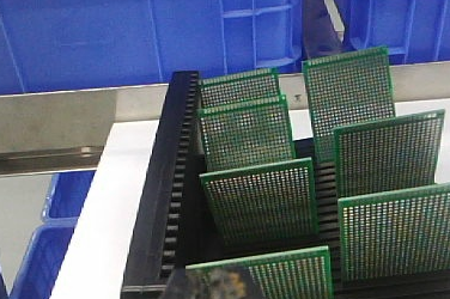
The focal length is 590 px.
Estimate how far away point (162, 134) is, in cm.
35.4
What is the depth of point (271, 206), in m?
0.342
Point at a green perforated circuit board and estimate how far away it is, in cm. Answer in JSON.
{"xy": [387, 154], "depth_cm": 35.3}
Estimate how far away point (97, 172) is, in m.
0.515
